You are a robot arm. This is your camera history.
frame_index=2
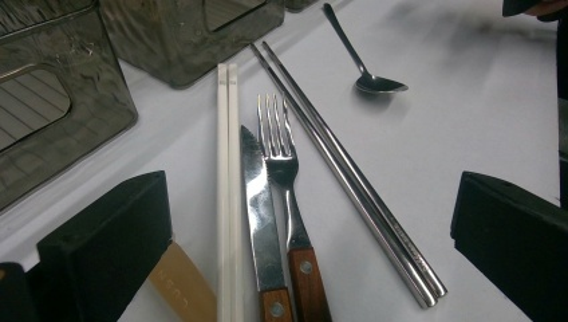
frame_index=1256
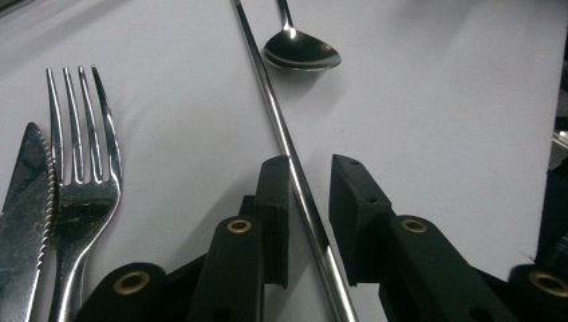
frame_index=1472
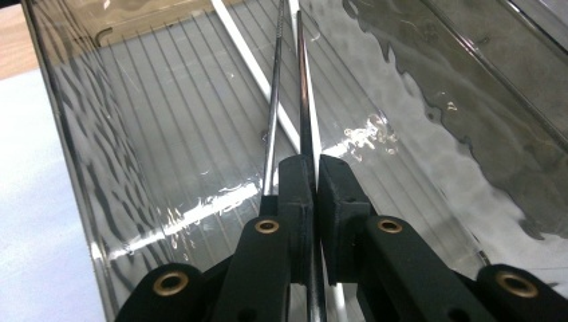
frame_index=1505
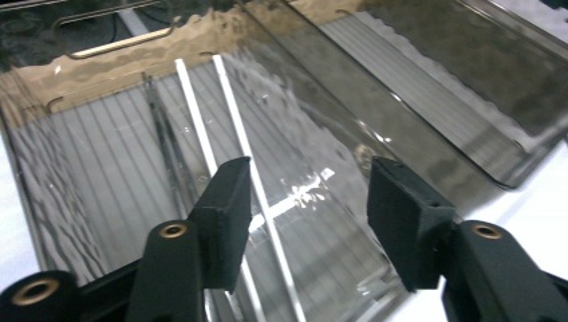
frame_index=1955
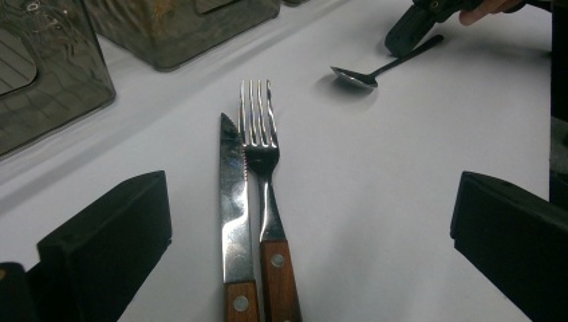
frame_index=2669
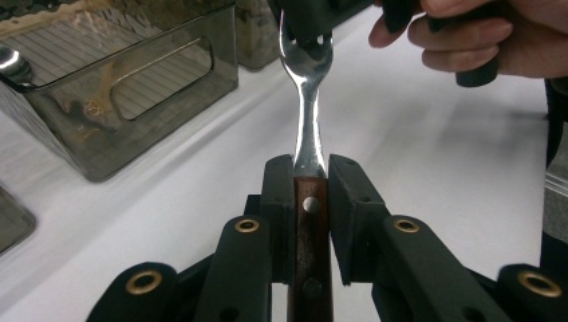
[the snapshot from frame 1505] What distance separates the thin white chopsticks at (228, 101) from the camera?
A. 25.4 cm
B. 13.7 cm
A.
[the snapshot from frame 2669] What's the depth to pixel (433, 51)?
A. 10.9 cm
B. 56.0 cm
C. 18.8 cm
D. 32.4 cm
C.
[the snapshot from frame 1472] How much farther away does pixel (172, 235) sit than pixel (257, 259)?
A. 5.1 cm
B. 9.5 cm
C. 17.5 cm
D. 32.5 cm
B.
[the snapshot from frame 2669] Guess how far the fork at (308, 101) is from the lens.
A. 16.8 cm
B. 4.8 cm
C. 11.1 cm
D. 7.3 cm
C.
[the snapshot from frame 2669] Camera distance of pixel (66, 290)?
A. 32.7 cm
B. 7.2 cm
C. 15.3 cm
C.
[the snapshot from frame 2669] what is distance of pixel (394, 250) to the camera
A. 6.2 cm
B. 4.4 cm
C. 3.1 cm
A.
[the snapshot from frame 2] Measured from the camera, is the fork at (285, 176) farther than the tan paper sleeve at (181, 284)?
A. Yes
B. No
A.
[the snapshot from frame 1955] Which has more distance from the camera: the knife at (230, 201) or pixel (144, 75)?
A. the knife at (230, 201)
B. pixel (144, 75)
B.
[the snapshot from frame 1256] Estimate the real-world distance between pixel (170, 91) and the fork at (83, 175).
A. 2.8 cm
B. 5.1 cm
B.
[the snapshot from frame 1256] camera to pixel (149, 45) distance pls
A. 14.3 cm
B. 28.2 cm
A.
